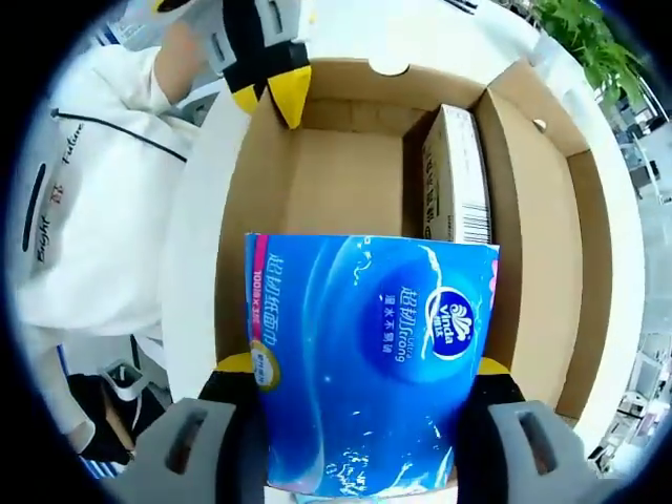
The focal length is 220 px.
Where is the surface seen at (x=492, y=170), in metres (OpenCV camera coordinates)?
(0.092, -0.056, 0.118)

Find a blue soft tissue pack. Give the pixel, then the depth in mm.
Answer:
(368, 345), 62 mm

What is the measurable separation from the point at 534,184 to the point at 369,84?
138mm

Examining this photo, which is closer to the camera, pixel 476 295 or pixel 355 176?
pixel 476 295

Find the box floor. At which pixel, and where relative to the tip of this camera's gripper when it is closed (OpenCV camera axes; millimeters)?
(336, 189), offset (-26, -113, 60)

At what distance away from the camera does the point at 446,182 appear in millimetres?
134

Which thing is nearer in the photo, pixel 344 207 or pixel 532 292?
pixel 532 292

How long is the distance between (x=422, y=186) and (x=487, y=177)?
7.3 cm

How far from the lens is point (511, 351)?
3.49 inches

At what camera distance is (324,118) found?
0.175m

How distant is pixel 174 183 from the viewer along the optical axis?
18.8cm

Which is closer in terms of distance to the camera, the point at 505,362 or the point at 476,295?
the point at 476,295

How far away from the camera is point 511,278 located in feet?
0.327

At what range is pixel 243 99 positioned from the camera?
111mm

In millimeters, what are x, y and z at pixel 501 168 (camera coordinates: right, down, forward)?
(93, -55, 109)

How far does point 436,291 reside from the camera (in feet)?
0.211

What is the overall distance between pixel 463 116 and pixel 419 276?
14.7cm

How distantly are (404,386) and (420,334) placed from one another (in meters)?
0.018

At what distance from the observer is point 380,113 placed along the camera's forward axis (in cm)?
16.2
